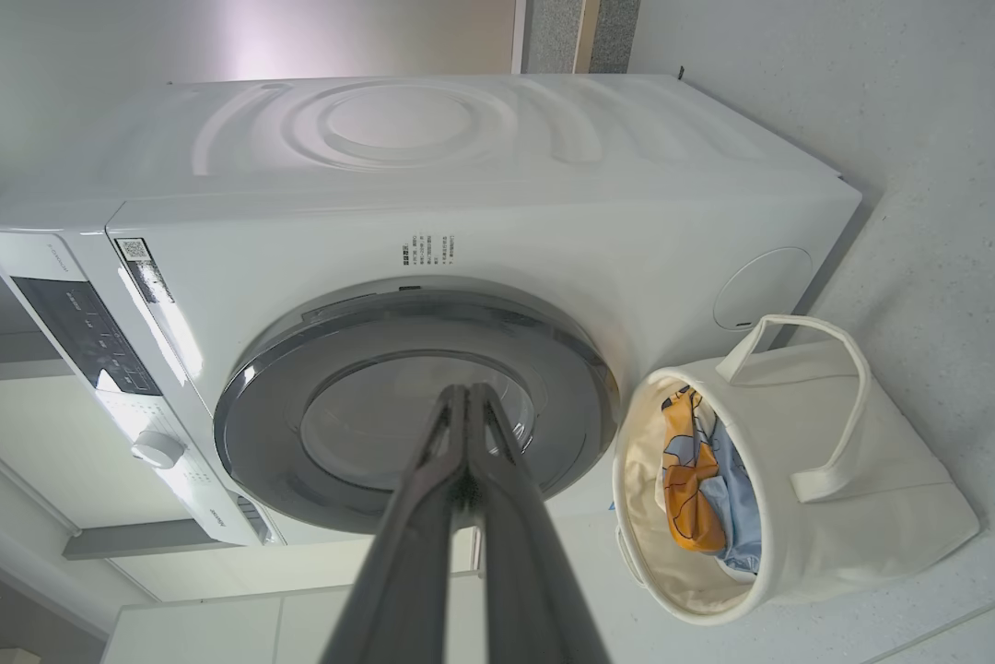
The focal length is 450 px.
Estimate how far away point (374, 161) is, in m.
0.449
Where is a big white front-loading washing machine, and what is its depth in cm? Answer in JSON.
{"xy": [301, 250], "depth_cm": 40.7}
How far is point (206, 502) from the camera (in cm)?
67.0
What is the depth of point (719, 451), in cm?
46.9
